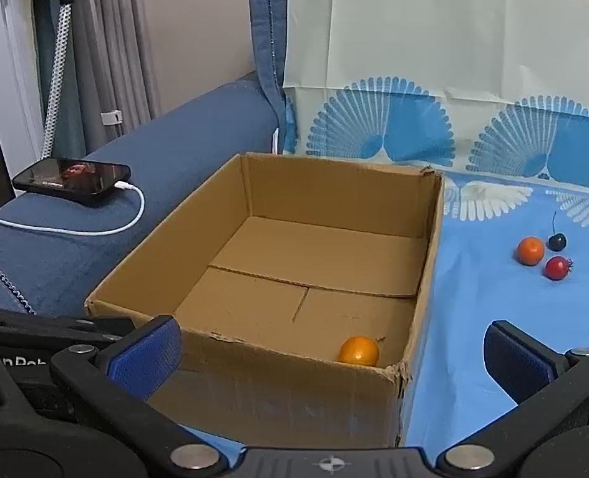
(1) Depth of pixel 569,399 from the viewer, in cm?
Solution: 6.8 centimetres
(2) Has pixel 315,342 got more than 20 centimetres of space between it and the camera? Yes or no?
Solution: yes
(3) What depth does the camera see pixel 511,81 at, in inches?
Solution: 27.3 inches
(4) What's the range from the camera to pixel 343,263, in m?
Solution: 0.585 metres
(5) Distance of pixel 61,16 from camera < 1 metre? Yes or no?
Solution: yes
